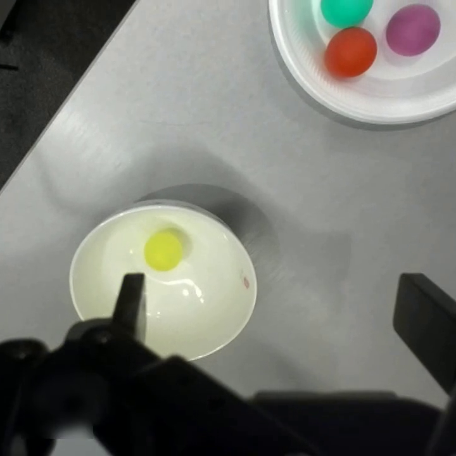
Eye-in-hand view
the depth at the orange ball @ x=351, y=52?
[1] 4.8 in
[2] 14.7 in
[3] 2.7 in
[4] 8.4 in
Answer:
2
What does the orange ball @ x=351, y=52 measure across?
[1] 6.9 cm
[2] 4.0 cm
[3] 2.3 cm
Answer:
2
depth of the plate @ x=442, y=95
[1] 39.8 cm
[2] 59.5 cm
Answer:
1
